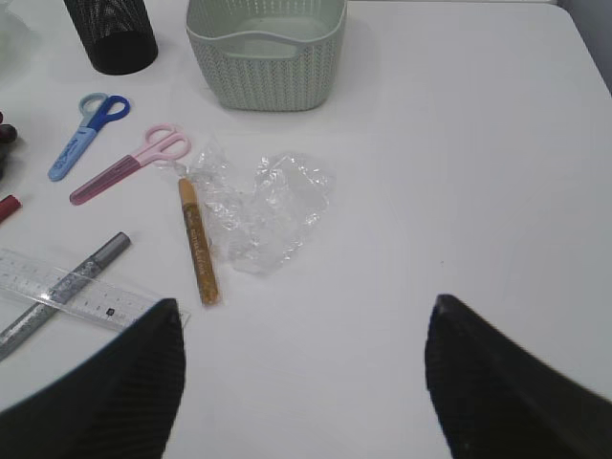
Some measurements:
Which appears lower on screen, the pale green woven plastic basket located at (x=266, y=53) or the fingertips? the fingertips
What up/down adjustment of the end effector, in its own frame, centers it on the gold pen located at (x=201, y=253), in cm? 12 cm down
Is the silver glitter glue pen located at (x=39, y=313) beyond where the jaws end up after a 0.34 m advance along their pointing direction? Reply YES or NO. NO
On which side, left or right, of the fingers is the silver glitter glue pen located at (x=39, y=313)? left
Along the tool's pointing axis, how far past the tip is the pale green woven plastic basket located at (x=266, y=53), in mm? 352 mm
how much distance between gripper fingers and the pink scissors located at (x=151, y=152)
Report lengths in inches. 15 in
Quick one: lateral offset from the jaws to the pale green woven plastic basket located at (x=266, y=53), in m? 0.03 m to the left
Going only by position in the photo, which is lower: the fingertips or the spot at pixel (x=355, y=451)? the spot at pixel (x=355, y=451)
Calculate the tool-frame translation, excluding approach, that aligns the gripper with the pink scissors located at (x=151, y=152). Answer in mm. 142 mm to the left, 64 mm down
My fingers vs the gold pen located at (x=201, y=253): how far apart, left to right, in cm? 8 cm to the left
